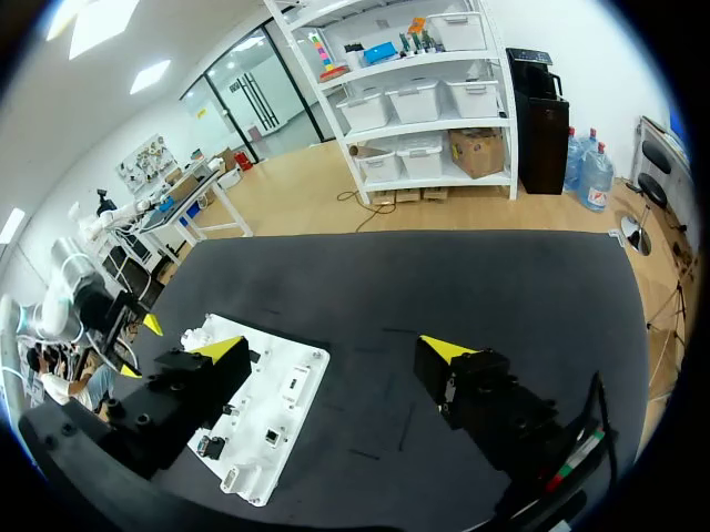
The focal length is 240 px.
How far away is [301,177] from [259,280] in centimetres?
233.1

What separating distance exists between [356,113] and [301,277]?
1.268 metres

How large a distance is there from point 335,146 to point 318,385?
3.076 m

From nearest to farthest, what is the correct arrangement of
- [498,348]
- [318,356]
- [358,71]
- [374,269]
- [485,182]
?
[498,348] → [318,356] → [374,269] → [358,71] → [485,182]

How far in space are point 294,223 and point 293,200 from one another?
411 millimetres

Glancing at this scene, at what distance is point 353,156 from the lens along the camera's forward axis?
1.462 meters

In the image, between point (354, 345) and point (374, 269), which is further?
point (374, 269)

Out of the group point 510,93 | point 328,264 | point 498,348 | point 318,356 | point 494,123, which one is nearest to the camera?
point 498,348

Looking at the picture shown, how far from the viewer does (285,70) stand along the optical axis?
2.309m

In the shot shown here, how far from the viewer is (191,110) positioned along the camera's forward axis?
2910mm

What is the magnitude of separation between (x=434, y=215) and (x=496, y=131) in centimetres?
71.2

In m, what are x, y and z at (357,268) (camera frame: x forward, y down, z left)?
(0.374, 0.015, -0.024)

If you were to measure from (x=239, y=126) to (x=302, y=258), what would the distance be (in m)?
3.832

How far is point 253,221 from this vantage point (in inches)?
89.51

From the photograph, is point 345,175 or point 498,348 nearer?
point 498,348

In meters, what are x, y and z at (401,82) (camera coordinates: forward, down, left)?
(1.253, -1.232, -0.406)

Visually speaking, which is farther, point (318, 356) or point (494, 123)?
point (494, 123)

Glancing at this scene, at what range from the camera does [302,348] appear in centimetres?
30.6

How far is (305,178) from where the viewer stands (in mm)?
2464

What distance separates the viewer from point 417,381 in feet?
0.739

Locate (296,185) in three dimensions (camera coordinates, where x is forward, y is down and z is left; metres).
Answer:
(2.432, -0.803, 0.496)

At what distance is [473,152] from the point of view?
1.123 meters

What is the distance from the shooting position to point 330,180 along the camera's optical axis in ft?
7.304
